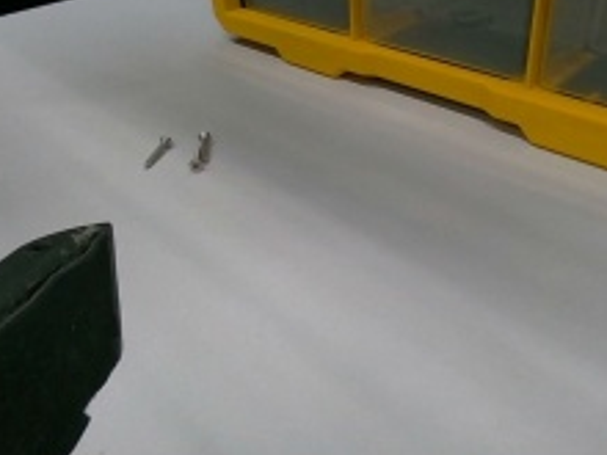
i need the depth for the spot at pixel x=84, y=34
Approx. 50.7 cm.
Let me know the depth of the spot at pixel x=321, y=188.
Approx. 28.2 cm.
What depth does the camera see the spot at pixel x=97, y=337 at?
Approx. 8.6 cm.
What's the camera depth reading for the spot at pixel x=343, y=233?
Approx. 25.3 cm.
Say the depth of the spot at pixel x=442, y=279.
Approx. 22.4 cm.
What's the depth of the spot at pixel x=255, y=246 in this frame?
Approx. 25.2 cm.
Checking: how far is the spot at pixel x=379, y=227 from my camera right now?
Approx. 25.4 cm.
